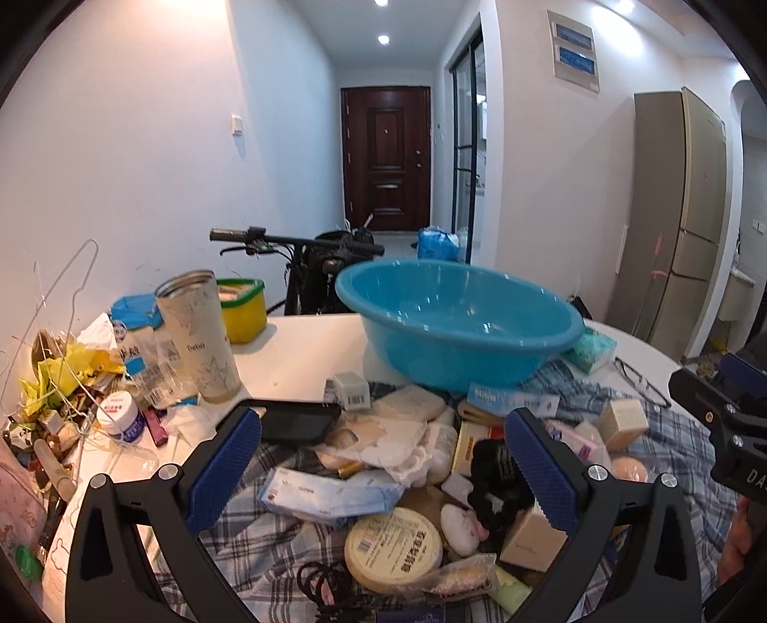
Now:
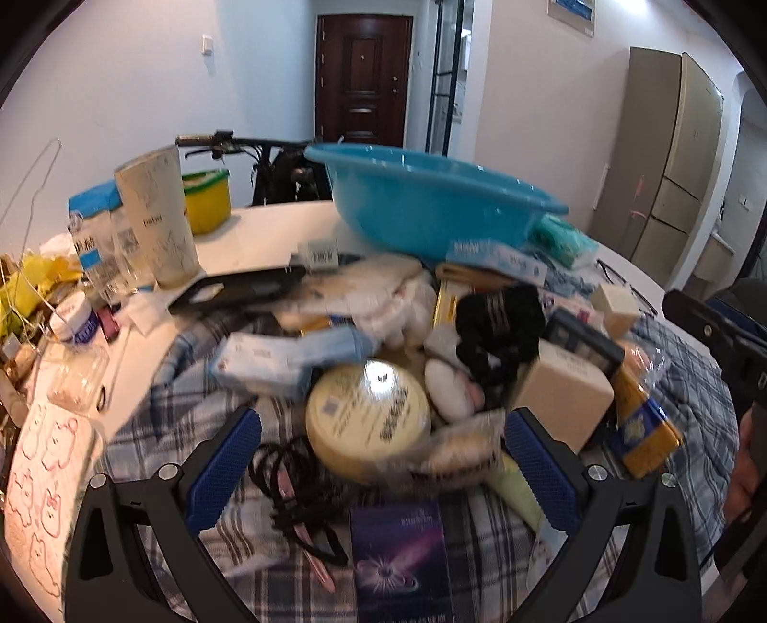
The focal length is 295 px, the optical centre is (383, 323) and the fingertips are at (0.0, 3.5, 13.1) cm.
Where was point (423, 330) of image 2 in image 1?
[442, 470]
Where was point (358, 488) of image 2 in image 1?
[383, 596]
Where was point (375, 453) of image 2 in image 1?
[397, 579]
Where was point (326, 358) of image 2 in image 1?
[361, 513]
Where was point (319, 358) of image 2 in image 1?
[356, 512]
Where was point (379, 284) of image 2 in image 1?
[406, 435]
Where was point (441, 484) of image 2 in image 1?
[446, 599]
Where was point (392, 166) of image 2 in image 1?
[413, 323]
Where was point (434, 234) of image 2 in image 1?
[456, 375]
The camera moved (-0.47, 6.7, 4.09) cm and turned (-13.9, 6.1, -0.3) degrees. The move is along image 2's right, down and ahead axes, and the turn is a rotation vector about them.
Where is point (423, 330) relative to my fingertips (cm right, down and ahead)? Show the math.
In image 1: (442, 470)
Lens distortion: too large to triangulate
Depth ≈ 23.0 cm
Right of the camera = (x - centre x) * depth / focal length = (423 - 383) * 23.0 / 295 = 3.1 cm
Down from the camera = (y - centre y) * depth / focal length = (330 - 323) * 23.0 / 295 = 0.5 cm
Offset = (right, down, depth) - fingertips = (3.1, 0.5, 23.0) - (0.0, 3.5, 13.1) = (3.1, -3.0, 9.9) cm
Between the fingers? no
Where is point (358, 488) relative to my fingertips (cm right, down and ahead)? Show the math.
In image 1: (383, 596)
Lens distortion: too large to triangulate
Depth ≈ 15.9 cm
Right of the camera ≈ -1.5 cm
Down from the camera ≈ 10.0 cm
Offset = (right, down, depth) - fingertips = (-1.5, 10.0, 15.9) - (0.0, 3.5, 13.1) = (-1.5, 6.5, 2.8) cm
Between the fingers? no
